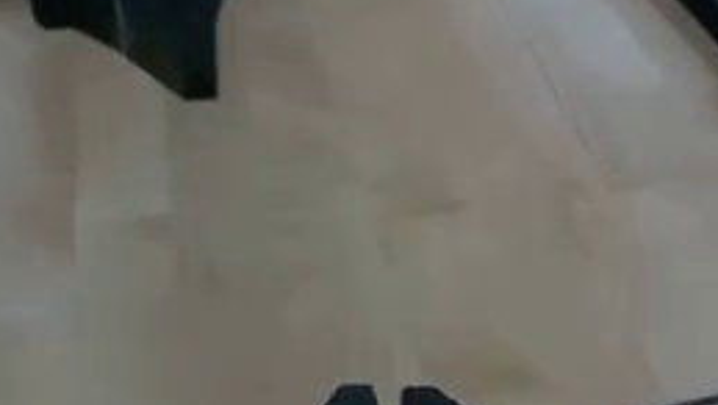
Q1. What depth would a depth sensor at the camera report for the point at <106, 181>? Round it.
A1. 42 cm

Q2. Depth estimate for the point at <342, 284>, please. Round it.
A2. 37 cm

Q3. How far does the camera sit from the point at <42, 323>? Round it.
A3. 35 cm

